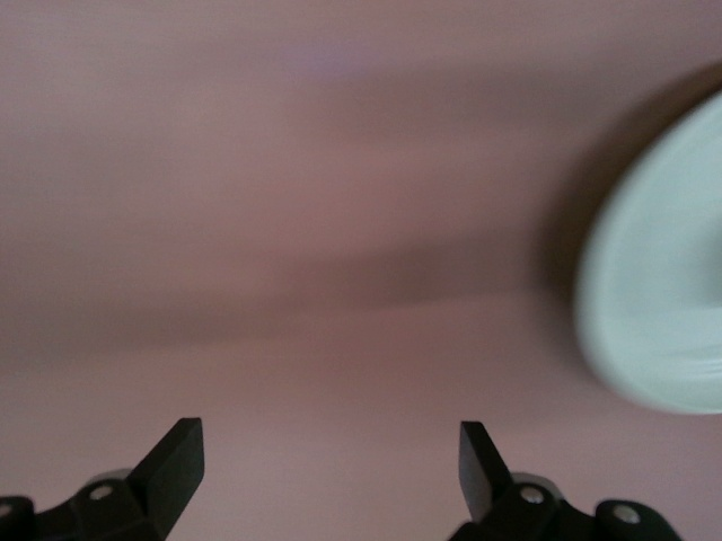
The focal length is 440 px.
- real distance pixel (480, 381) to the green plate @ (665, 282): 5.1 in
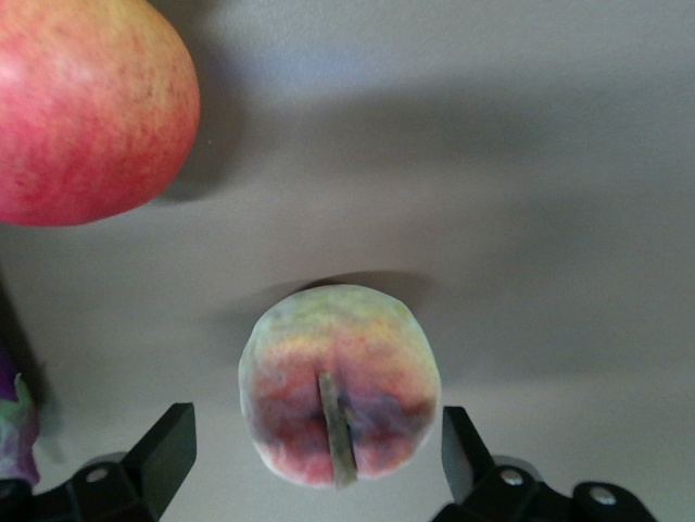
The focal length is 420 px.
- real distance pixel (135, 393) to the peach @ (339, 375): 5.0 in
